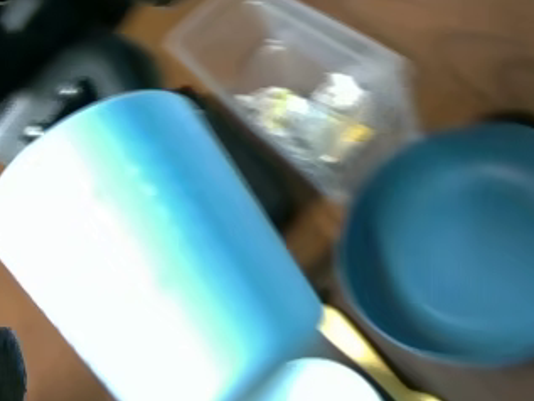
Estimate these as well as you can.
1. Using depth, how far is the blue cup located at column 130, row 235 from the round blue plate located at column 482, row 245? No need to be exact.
They're about 37 cm apart.
